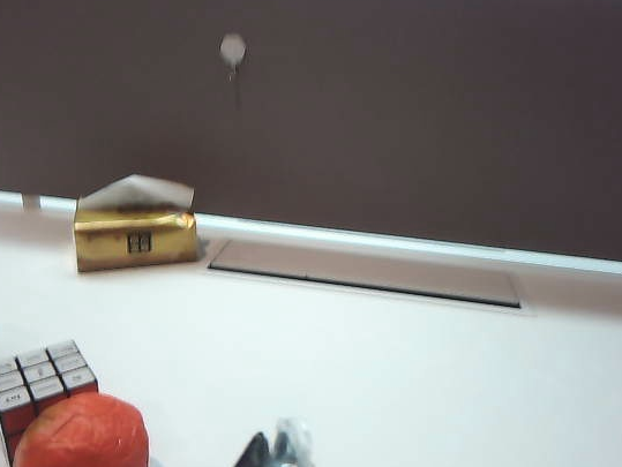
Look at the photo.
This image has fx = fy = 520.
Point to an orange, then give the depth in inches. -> (80, 457), 11 in
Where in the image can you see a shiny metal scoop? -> This photo doesn't show any shiny metal scoop.
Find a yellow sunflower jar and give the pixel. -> This image doesn't seem to have a yellow sunflower jar in it.
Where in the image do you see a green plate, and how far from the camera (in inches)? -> I can't tell, because I don't see any green plate.
